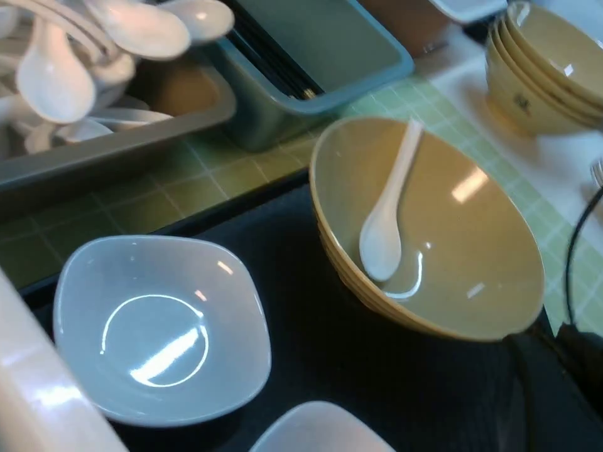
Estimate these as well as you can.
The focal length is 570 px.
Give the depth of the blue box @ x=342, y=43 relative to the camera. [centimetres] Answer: Roughly 64 centimetres.
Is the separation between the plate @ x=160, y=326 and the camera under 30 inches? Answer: Yes.
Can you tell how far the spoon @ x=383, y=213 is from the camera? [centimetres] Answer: 53 centimetres from the camera.
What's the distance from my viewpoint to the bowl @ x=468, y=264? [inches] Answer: That's 20 inches.
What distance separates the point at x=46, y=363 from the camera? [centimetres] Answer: I'd say 19 centimetres.
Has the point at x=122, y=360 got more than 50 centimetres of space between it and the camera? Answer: No.
